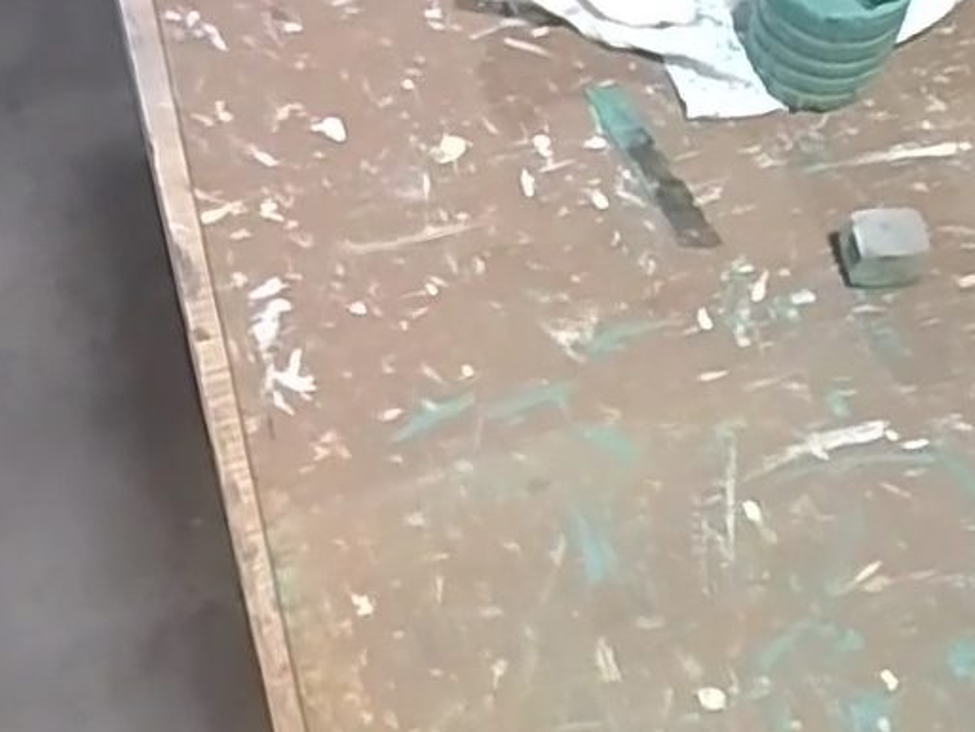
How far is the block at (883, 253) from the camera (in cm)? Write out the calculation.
Edges: (838, 248), (930, 248)
Actual size ≈ 3.8 cm
Size in pixels = 930 − 838 = 92 px
Focal length ≈ 1190 px
Distance from the camera = focal length × actual size / size in pixels = 1190 × 3.8 / 92 = 49.2 cm
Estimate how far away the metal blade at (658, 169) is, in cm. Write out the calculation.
Edges: (594, 85), (704, 249)
Actual size ≈ 8.7 cm
Size in pixels = √((704 − 594)² + (249 − 85)²) = 197 px
Distance from the camera = focal length × actual size / size in pixels = 1190 × 8.7 / 197 = 52.6 cm
